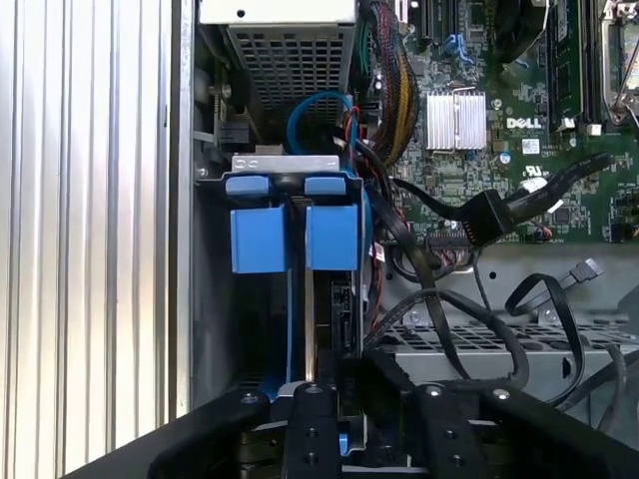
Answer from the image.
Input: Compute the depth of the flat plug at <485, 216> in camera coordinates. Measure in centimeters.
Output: 11.3
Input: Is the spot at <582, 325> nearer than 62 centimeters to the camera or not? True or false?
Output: True.
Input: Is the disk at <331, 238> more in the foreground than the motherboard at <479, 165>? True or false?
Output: True.
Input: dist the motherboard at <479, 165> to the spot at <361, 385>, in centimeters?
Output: 20.9
